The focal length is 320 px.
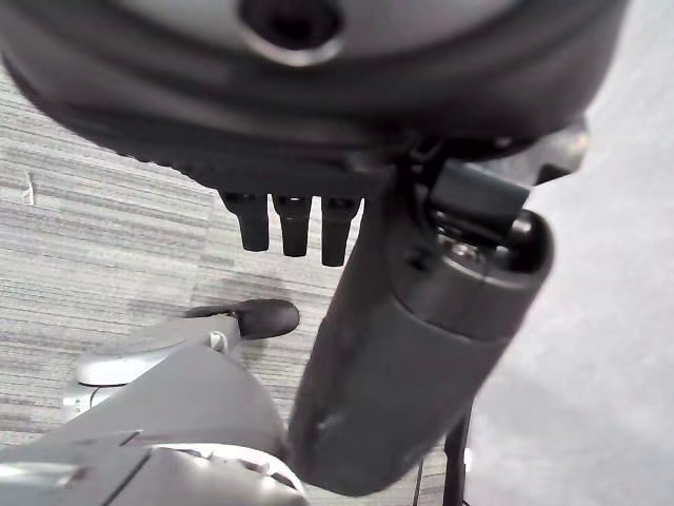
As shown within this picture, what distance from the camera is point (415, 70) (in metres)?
0.048

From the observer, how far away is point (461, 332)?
64 mm

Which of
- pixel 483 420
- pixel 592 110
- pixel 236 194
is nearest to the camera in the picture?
pixel 236 194

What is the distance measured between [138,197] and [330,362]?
0.602m

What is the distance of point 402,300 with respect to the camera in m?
0.075

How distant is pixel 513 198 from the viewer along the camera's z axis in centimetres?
6.2

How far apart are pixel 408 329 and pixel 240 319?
50.6 centimetres

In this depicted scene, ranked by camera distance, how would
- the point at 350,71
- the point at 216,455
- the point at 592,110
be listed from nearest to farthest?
the point at 350,71 → the point at 216,455 → the point at 592,110

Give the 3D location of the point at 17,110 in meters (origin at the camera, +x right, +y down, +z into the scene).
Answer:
(-0.549, -0.264, 0.534)

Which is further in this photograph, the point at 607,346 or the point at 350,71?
the point at 607,346

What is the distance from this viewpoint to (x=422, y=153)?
6.4 centimetres

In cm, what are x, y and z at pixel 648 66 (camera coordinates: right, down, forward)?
(44.7, -28.1, 43.9)

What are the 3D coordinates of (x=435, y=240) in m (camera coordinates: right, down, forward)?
(0.021, -0.005, 0.068)

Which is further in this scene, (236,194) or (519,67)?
(236,194)

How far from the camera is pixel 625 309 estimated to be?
16.59 inches

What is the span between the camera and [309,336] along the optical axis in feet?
2.048

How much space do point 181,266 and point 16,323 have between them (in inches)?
10.29

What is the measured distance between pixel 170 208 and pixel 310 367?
1.841 feet

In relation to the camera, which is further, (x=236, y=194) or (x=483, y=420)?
(x=483, y=420)

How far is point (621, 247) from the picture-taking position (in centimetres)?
43.7

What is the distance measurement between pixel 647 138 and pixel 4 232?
3.224ft

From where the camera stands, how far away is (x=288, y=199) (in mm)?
105

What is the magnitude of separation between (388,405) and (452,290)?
49mm
